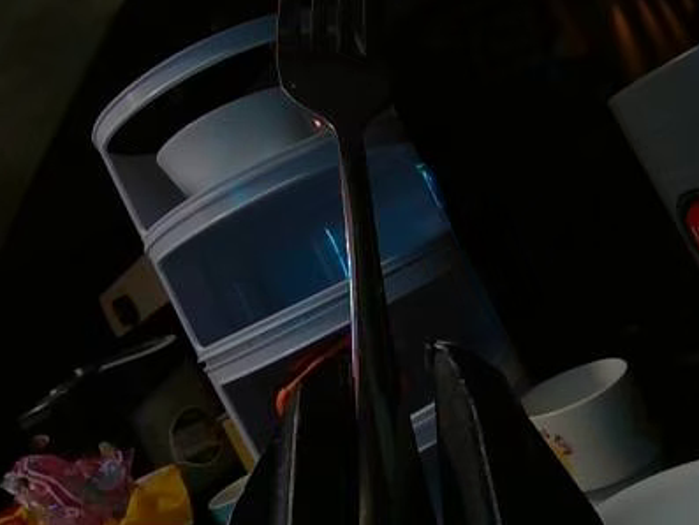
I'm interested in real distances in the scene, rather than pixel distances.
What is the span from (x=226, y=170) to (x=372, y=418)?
17.51 inches

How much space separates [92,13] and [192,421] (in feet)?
1.430

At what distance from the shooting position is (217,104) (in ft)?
1.697

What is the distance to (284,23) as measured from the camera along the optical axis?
0.152 m

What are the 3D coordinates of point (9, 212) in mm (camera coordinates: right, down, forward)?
(-512, -76, 1062)

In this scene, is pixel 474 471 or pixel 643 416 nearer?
pixel 474 471

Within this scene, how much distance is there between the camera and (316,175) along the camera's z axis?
19.27 inches

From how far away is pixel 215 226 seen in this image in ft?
1.623

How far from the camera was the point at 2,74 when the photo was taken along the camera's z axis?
747 millimetres

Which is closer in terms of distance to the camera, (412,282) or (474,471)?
(474,471)

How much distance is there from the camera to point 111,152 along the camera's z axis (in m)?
0.542

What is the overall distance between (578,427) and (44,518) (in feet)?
1.372

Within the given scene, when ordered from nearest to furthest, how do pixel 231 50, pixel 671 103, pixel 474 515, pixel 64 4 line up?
1. pixel 474 515
2. pixel 671 103
3. pixel 231 50
4. pixel 64 4

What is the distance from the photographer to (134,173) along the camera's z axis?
550 mm

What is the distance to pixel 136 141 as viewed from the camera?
0.534 meters

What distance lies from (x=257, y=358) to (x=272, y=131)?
0.532ft

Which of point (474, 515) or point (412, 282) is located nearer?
point (474, 515)

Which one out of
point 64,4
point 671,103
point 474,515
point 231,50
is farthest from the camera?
point 64,4

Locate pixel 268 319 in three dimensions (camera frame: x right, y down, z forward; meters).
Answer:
(-0.055, 0.038, 0.481)

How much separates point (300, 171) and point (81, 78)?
475mm

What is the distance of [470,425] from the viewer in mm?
81

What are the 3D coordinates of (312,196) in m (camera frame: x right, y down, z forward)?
(-0.026, -0.046, 0.496)

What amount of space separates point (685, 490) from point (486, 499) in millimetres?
348
